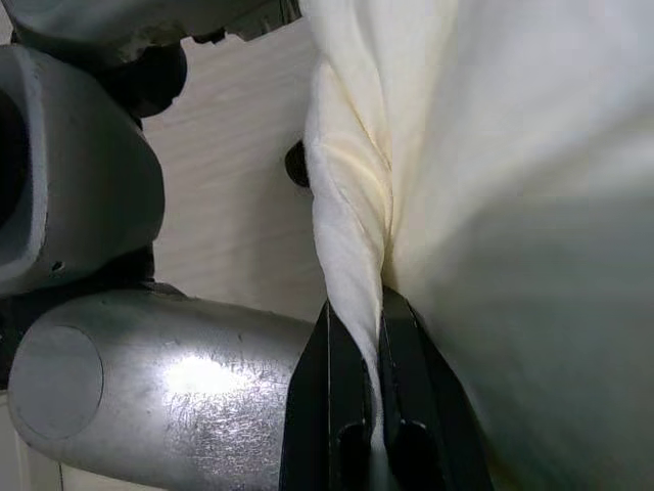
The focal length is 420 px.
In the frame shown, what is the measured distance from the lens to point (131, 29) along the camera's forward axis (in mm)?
204

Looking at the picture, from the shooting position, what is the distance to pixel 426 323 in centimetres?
8.5

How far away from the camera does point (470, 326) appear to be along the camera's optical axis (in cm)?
8.2

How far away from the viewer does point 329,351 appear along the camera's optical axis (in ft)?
0.241

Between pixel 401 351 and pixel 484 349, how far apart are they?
0.018 m

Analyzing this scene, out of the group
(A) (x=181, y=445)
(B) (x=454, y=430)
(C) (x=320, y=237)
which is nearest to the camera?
(B) (x=454, y=430)

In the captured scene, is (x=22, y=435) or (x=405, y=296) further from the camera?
(x=22, y=435)

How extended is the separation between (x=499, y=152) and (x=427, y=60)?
0.104ft

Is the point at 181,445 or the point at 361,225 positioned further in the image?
the point at 181,445

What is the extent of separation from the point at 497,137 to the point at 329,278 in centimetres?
4.5

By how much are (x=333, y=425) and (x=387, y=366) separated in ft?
0.046

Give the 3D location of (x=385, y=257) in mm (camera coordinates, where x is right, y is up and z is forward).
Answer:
(13, -4, 94)

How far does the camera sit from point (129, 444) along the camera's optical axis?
15.5 centimetres

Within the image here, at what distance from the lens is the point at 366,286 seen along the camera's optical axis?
80 mm

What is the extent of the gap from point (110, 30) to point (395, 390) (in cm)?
21.4

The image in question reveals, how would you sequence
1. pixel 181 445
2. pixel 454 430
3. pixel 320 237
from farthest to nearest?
1. pixel 181 445
2. pixel 320 237
3. pixel 454 430

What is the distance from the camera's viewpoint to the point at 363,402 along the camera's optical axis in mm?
67

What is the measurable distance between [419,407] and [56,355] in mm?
166

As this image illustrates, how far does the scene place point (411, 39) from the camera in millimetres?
100

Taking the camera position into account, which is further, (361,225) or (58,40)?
(58,40)

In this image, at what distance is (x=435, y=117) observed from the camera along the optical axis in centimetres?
9.8

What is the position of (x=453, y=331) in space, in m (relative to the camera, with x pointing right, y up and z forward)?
(0.025, -0.019, 0.083)

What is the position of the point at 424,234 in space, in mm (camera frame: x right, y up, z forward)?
(22, 1, 93)
